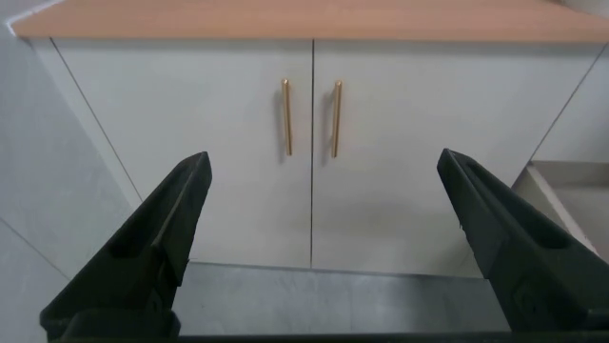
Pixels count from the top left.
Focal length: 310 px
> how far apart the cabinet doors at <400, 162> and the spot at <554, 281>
0.528 meters
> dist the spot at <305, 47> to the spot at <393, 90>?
0.150 meters
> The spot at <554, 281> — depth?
0.067 meters
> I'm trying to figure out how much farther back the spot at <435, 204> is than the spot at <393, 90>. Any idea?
0.184 meters
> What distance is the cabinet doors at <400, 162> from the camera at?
0.576 meters
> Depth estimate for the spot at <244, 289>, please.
0.922 meters
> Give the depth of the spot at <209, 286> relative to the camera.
0.929 meters
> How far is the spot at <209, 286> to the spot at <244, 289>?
0.106 meters
